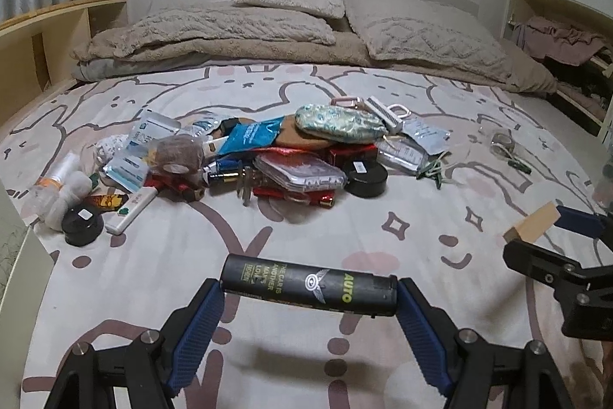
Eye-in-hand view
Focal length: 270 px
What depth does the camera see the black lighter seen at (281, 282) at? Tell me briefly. 0.109 m from the camera.
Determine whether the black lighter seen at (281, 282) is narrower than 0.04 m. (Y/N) Y
